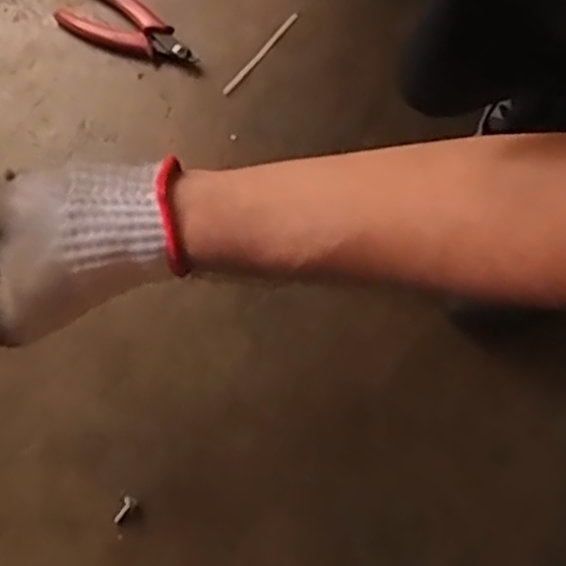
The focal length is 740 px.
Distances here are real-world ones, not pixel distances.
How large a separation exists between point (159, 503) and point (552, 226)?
0.935 feet

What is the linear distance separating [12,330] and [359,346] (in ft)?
0.776

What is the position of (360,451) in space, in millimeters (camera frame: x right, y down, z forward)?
(48, 105, 468)

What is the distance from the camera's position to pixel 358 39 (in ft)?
1.914

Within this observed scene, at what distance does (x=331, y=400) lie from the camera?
475mm

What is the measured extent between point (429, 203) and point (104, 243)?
0.443ft

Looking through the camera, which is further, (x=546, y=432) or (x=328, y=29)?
(x=328, y=29)

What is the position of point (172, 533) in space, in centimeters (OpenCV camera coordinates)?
(-6.6, 14.9, 44.5)

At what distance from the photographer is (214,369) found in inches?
18.99

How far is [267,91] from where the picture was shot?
1.861ft

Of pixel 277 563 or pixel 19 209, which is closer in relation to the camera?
pixel 19 209

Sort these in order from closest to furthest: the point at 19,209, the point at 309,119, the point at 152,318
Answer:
the point at 19,209 < the point at 152,318 < the point at 309,119

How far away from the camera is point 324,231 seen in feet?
1.016

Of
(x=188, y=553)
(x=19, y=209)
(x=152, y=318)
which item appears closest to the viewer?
(x=19, y=209)

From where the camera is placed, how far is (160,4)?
1.934 feet

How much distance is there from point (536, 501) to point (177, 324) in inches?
9.79

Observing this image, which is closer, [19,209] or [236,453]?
[19,209]

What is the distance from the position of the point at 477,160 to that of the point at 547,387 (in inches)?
8.35

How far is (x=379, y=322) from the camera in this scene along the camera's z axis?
1.595 ft

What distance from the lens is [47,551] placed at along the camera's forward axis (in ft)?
1.457

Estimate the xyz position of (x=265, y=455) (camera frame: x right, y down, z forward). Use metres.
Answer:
(-0.011, 0.107, 0.463)

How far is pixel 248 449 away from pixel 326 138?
9.23 inches

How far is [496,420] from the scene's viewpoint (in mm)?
468
